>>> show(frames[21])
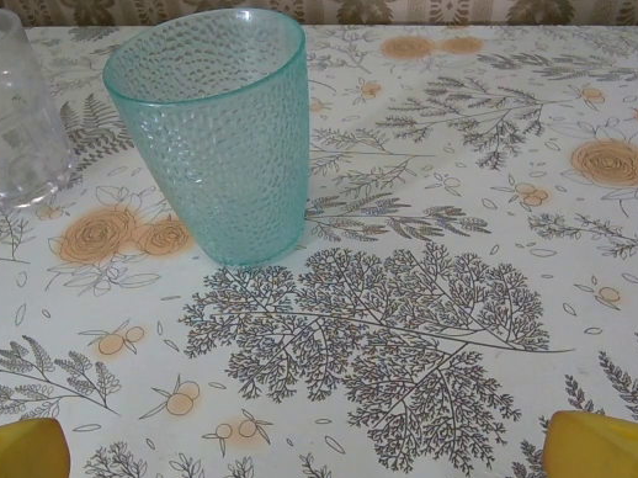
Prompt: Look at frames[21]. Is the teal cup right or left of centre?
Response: Left.

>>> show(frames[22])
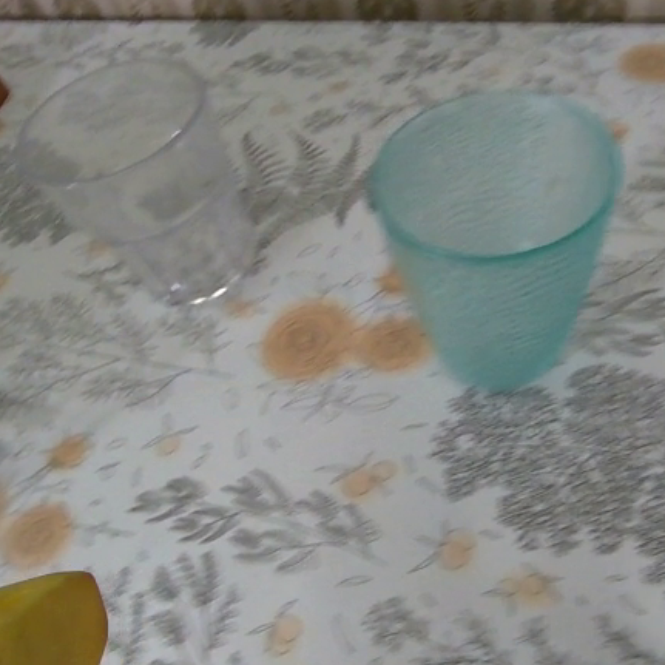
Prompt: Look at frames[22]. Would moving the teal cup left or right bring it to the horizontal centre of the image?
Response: Left.

